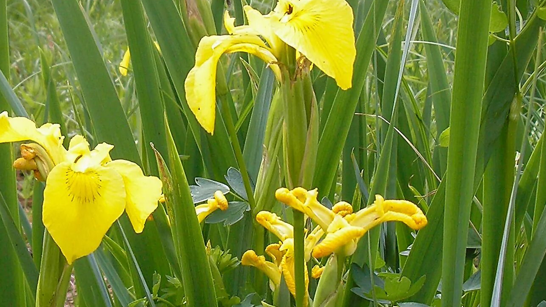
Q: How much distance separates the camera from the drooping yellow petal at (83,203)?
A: approximately 28.2 centimetres
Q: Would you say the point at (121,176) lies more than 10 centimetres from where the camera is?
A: yes
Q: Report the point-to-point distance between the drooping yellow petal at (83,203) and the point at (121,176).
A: approximately 1.6 centimetres
